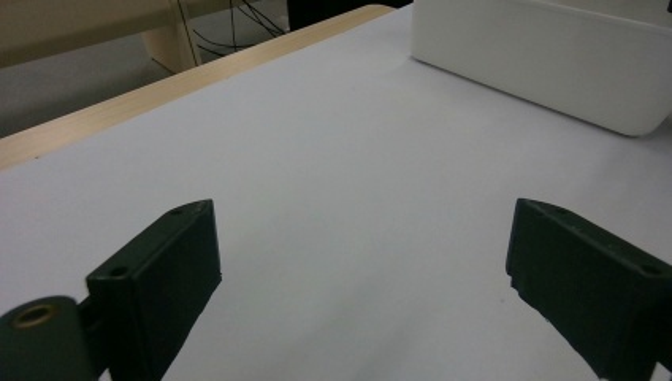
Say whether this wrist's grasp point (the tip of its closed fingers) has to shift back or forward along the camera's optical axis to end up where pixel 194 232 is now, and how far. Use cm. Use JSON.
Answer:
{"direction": "back", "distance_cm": 3.3}

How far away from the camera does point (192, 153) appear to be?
303 millimetres

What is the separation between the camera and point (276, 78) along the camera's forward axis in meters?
0.405

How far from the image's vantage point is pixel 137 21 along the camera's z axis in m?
1.386

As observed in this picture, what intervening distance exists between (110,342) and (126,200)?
0.758 feet

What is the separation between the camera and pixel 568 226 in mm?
81

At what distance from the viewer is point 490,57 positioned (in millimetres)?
359

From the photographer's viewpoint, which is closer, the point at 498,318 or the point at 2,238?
the point at 498,318

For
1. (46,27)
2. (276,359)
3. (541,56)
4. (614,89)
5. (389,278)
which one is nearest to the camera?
(276,359)

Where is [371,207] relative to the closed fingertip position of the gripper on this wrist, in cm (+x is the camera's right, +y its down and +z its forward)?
(1.7, 0.5, 14.8)

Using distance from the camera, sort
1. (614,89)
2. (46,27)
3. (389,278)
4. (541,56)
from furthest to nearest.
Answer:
1. (46,27)
2. (541,56)
3. (614,89)
4. (389,278)

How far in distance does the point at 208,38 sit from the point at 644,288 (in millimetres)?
2147

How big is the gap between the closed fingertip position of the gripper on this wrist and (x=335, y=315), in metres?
0.109

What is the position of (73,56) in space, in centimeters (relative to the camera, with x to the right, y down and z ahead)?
(-144.0, -73.7, 187.2)

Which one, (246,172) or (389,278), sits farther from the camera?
(246,172)

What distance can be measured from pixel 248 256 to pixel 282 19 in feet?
6.133

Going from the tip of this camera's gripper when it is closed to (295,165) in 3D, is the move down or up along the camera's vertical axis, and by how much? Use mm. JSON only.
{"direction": "up", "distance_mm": 29}

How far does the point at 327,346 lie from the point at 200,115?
0.261 meters

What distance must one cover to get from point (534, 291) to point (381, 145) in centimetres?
23.5

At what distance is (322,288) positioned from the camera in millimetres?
213

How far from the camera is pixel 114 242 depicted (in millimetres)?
233

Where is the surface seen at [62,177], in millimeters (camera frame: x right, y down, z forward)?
(-221, -11, 276)

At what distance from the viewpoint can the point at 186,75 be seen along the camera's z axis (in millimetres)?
444

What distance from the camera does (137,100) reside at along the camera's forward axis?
0.392 metres

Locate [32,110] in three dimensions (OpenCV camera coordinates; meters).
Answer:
(-1.326, -0.351, 1.490)

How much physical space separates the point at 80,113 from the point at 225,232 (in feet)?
0.865

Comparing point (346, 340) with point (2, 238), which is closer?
point (346, 340)
